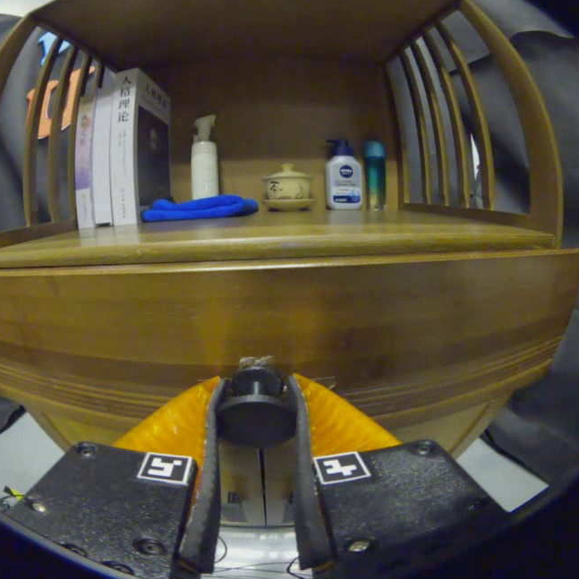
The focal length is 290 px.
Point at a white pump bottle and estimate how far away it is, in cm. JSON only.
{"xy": [204, 157], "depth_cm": 43.6}
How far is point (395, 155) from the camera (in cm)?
46.1
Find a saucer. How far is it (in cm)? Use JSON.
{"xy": [288, 207], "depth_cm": 42.9}
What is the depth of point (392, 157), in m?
0.463
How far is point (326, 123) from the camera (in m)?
0.452
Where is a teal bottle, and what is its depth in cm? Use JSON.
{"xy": [374, 174], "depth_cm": 46.0}
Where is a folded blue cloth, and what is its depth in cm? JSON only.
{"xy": [200, 208], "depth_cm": 36.3}
